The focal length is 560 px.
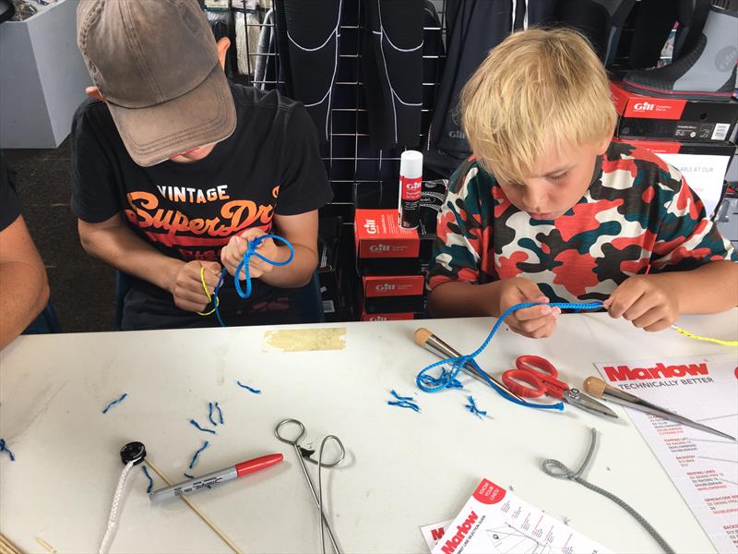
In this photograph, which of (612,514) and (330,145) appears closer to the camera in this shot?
(612,514)

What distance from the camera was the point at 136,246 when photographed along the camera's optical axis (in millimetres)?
1241

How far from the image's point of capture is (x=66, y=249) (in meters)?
2.52

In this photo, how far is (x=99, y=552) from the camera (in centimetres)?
66

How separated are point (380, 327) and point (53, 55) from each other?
3.11 meters

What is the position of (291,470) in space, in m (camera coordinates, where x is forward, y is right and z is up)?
(0.76, -0.10, -0.26)

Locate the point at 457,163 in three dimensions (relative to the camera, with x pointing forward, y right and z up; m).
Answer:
(2.14, 0.33, 0.43)

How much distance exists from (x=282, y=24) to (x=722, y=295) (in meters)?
1.52

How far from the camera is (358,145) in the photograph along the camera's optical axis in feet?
7.11

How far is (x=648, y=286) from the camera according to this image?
924 mm

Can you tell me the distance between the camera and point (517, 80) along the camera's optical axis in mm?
884

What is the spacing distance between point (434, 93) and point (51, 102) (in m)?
2.29

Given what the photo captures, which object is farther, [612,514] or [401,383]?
[401,383]

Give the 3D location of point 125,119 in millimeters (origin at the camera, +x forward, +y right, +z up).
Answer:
(935, -404, 261)

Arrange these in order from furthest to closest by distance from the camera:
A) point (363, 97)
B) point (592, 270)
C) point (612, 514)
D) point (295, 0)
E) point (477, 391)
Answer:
point (363, 97), point (295, 0), point (592, 270), point (477, 391), point (612, 514)

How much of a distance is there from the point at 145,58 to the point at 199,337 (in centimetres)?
46

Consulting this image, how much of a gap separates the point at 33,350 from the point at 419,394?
64 cm

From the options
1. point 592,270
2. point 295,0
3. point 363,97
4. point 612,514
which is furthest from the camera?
point 363,97

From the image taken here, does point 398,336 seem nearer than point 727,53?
Yes

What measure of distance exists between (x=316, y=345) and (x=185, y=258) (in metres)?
0.50

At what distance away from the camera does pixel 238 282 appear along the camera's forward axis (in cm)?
106

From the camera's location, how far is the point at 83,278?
2359 mm

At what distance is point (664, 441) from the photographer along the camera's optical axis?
2.58 feet
